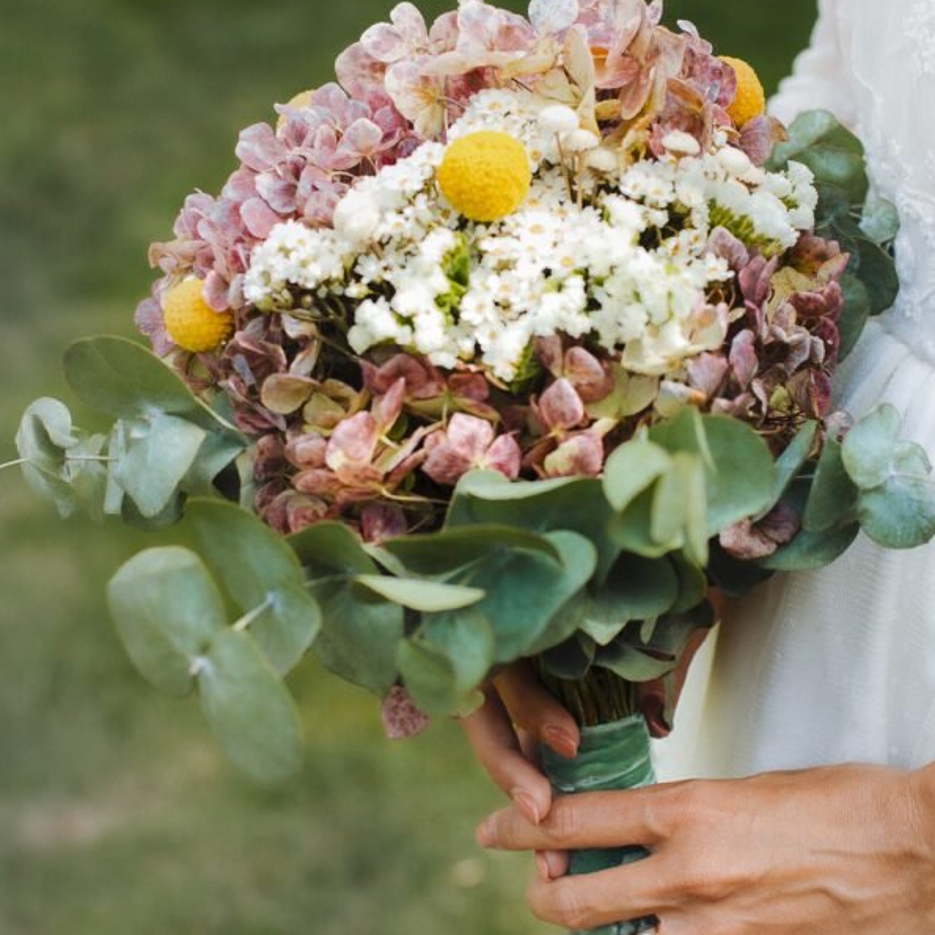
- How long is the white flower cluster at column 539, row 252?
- 201 mm
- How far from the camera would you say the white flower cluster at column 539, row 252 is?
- 1097 mm
